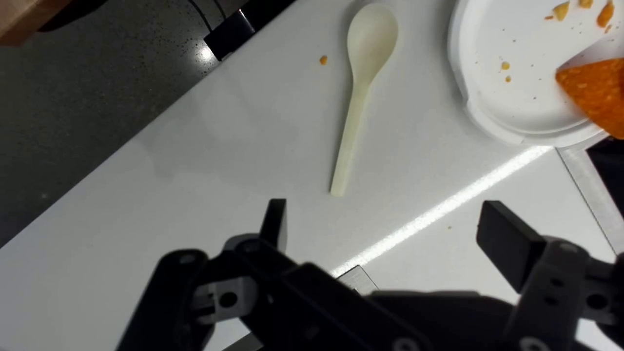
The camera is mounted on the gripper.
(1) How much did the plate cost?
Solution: I can't tell from the photo how much the plate cost.
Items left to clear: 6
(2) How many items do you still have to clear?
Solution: 6 items
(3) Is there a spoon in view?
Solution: Yes, there is a spoon in view.
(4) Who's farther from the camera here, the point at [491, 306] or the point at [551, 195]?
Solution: the point at [551, 195]
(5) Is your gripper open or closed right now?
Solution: My gripper is open.
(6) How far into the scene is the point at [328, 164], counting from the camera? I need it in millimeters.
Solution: 287 mm
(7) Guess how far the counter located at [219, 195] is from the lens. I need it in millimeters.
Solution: 298 mm
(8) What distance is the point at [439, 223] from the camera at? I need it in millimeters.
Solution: 297 mm
